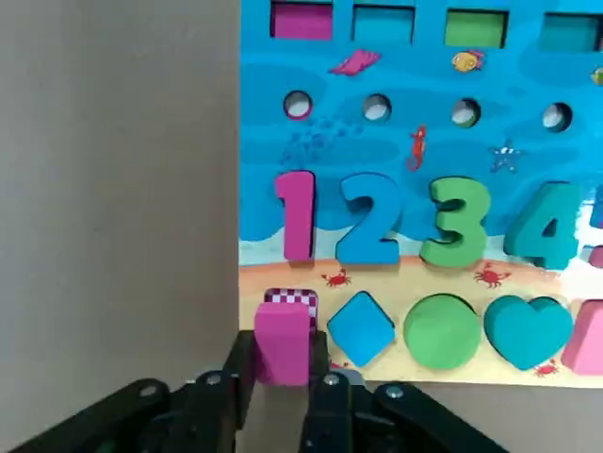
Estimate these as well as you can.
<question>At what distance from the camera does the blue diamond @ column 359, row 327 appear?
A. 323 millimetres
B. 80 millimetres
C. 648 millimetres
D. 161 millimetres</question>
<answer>D</answer>
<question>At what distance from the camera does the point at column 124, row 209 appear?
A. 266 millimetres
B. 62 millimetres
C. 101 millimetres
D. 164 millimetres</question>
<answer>D</answer>
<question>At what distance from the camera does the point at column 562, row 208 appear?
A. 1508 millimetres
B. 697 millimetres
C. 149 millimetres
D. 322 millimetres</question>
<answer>C</answer>
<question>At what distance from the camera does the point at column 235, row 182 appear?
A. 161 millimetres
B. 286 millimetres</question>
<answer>A</answer>
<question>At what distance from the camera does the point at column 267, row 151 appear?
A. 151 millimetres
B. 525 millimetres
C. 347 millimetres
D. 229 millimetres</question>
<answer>A</answer>
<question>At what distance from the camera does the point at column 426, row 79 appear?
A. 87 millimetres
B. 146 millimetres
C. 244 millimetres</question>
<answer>B</answer>
